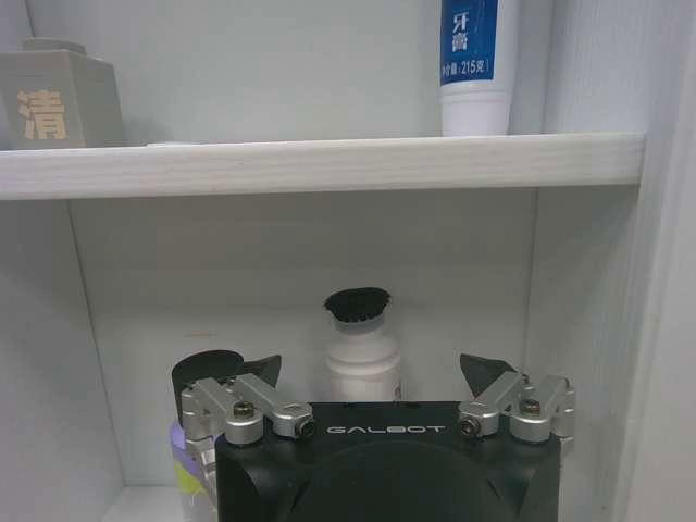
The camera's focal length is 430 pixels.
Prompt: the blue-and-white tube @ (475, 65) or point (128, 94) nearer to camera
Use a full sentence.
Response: Of point (128, 94) and the blue-and-white tube @ (475, 65), the one nearer the lens is the blue-and-white tube @ (475, 65).

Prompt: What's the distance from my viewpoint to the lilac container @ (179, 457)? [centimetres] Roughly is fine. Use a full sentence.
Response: In camera coordinates, the lilac container @ (179, 457) has a depth of 20 centimetres.

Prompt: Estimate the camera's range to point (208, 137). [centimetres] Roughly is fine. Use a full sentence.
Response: In this image, the depth of point (208, 137) is roughly 23 centimetres.

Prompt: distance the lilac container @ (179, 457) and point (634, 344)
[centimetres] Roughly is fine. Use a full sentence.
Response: Measured in 3D, the distance from the lilac container @ (179, 457) to point (634, 344) is 19 centimetres.

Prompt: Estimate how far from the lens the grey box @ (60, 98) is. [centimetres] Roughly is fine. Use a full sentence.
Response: Measured from the camera, the grey box @ (60, 98) is 17 centimetres away.

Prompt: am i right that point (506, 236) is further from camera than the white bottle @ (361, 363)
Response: Yep.

